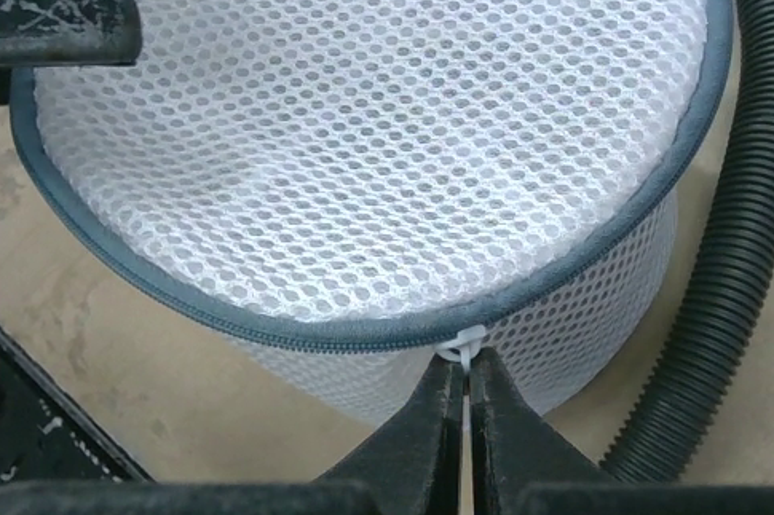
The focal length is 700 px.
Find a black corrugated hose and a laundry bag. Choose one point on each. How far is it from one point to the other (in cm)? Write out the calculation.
Black corrugated hose: at (647, 458), depth ≈ 22.1 cm
Laundry bag: at (374, 163), depth ≈ 15.2 cm
Gap across the image ≈ 11.2 cm
Depth gap = 22.1 − 15.2 = 6.9 cm
Straight-line distance = √(gap across the image² + depth gap²) = √(11.2² + 6.9²) = 13.2 cm
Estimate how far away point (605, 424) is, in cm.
24.6
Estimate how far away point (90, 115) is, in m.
0.160
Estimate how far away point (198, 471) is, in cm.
30.1
